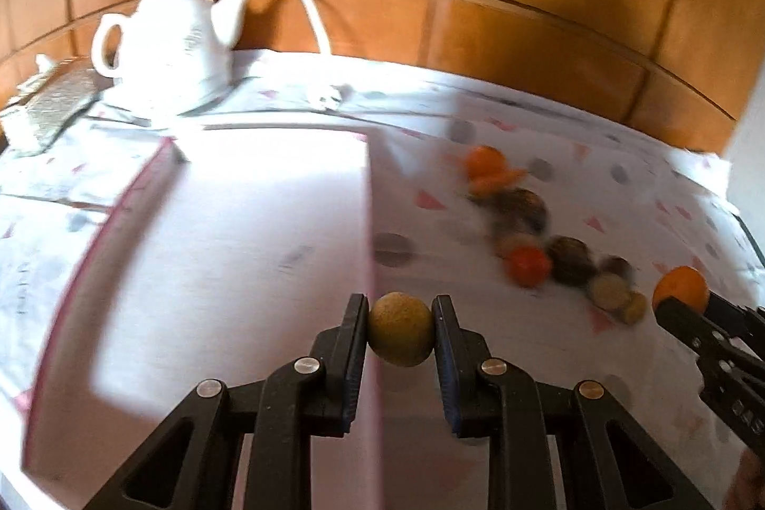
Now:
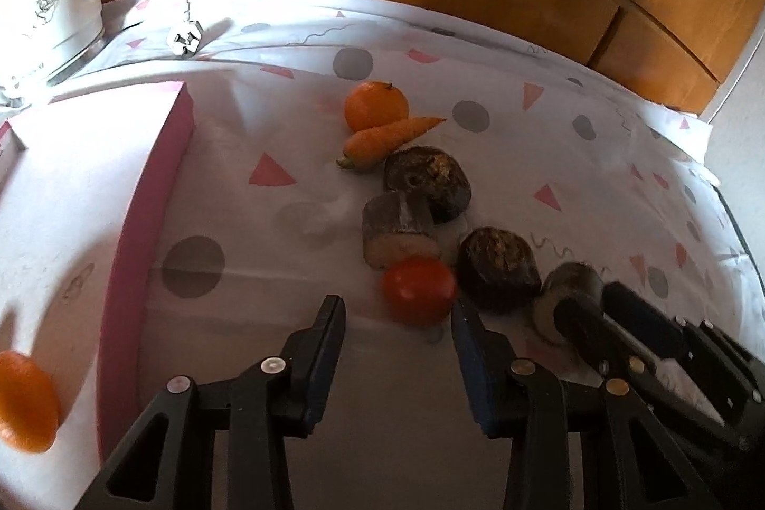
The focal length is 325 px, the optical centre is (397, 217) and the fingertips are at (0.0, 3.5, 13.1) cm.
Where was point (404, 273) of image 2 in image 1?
[522, 254]
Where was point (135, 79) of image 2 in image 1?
[296, 125]
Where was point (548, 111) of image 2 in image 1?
[593, 164]
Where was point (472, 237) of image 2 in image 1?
[555, 241]
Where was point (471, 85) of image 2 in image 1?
[539, 147]
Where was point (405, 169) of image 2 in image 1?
[512, 200]
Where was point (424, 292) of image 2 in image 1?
[534, 265]
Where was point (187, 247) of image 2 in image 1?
[385, 239]
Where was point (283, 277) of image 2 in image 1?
[452, 258]
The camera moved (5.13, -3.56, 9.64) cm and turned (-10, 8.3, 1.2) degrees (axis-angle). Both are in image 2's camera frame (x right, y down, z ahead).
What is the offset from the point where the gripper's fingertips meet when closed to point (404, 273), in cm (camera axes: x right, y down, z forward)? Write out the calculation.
In image 1: (522, 254)
Lens distortion: small
Without the rotation = (522, 254) rotated by (10, -8.3, -1.2) degrees = (470, 195)
Shift in y = 195 - 273 = -78 px
Pixels from centre = 195 - 217 = -22 px
Depth = (focal length * move down - pixels from centre * move ahead) / shift = (325 * (-3.56) - (-22) * 9.64) / (-78) = (-1157 - (-212.08)) / (-78) = -944.92 / (-78) = 12.1 cm
Right of the camera = (x - centre x) * depth / focal length = (404 - 397) * 12.1 / 325 = 0.3 cm
Down from the camera = (y - centre y) * depth / focal length = (273 - 217) * 12.1 / 325 = 2.1 cm
From the fingertips = (right, down, depth) - fingertips = (0.3, 2.1, 12.1) - (0.0, 3.5, 13.1) = (0.3, -1.4, -1.0) cm
If I closed now, would that point be between the fingertips? maybe
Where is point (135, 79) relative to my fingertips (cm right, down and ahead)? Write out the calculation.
In image 1: (296, 125)
Lens distortion: too large to triangulate
Depth by eye ≈ 16.0 cm
Right of the camera ≈ -18.8 cm
Down from the camera ≈ -9.9 cm
From the fingertips = (right, down, depth) - fingertips = (-18.8, -9.9, 16.0) - (0.0, 3.5, 13.1) = (-18.8, -13.4, 2.9) cm
If I closed now, would that point be between the fingertips? no
